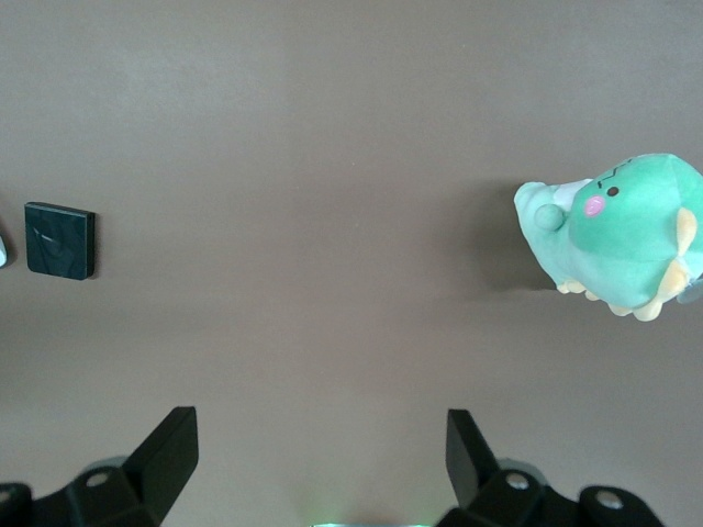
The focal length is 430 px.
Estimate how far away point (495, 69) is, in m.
0.445
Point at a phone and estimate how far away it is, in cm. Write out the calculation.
Location: (60, 240)
Edge pixels: (59, 206), (59, 276)
Span in the image = 276 - 206 = 70 px
Physical span ≈ 8.5 cm
Distance = focal length * physical span / span in the image = 430 * 8.5 / 70 = 52.2 cm
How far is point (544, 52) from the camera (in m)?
0.439
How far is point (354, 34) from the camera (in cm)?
44.0
